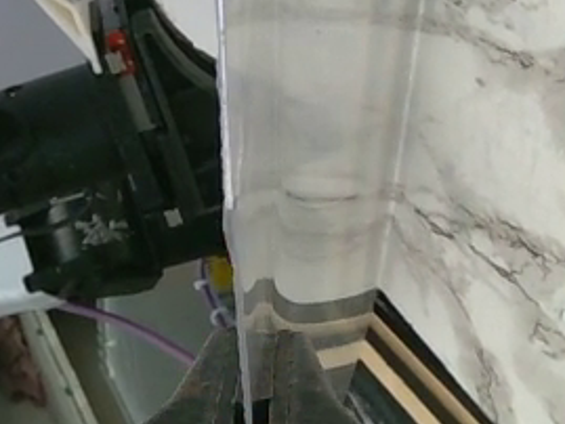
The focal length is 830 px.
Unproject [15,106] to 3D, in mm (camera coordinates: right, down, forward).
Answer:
(-121, -48, 379)

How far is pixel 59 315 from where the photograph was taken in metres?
2.928

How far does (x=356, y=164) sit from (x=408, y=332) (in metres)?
0.098

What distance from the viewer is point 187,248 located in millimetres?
579

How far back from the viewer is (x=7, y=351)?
9.864ft

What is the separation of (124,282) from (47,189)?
0.592 ft

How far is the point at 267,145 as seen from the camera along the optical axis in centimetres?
41.1

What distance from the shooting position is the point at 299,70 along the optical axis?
389 millimetres

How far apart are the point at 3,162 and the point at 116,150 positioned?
0.050 meters

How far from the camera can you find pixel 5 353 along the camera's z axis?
117.90 inches

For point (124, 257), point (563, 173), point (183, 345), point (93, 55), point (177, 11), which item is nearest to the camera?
point (563, 173)

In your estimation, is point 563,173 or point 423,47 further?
point 423,47

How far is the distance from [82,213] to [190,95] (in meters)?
0.185

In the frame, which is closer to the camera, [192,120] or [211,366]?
[211,366]

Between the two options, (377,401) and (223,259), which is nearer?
(377,401)

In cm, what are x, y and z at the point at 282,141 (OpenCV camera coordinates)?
(0.0, -3.5, 41.1)

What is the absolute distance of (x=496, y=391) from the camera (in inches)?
15.42

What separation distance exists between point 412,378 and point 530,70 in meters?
0.189

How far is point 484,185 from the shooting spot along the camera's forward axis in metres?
0.366

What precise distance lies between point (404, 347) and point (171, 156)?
16.9cm

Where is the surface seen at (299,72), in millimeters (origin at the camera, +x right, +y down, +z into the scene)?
(8, -65, 389)

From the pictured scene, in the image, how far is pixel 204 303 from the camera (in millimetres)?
710

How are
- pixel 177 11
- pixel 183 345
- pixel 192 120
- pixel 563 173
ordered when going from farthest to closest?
pixel 183 345 → pixel 177 11 → pixel 192 120 → pixel 563 173
